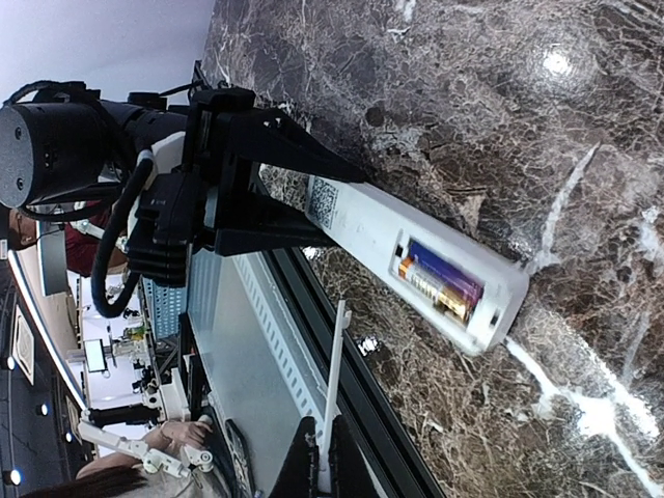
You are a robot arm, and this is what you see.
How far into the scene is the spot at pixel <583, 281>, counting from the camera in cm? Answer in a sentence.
Along the camera's viewing axis, the spot at pixel <583, 281> is 10.6 centimeters out.
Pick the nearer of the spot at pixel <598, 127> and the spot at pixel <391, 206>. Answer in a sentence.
Of the spot at pixel <391, 206> and the spot at pixel <598, 127>, the one nearer the lens is the spot at pixel <598, 127>.
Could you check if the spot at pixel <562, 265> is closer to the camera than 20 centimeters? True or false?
True.
